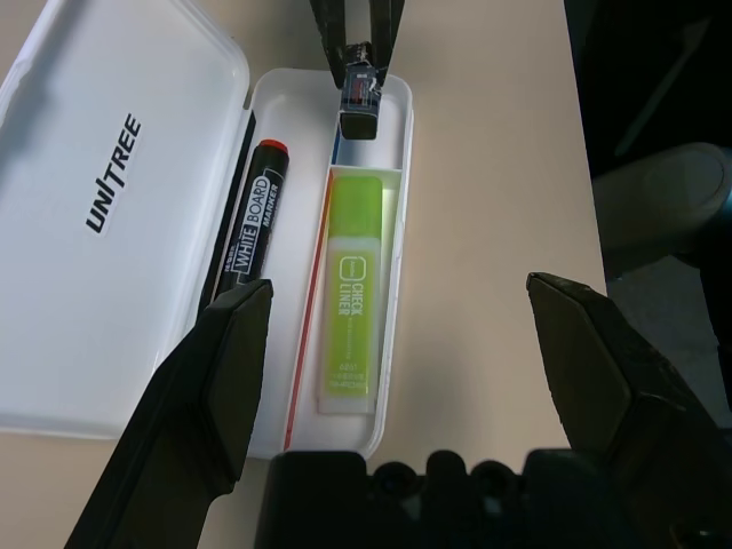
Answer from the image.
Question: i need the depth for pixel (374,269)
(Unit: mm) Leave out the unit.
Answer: 206

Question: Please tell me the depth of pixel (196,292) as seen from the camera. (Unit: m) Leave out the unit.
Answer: 0.197

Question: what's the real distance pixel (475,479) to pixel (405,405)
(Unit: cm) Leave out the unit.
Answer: 12.7

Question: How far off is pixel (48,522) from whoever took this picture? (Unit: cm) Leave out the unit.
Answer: 17.1

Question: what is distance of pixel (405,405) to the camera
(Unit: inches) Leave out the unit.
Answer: 7.4

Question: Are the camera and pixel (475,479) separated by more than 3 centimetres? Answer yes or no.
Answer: Yes

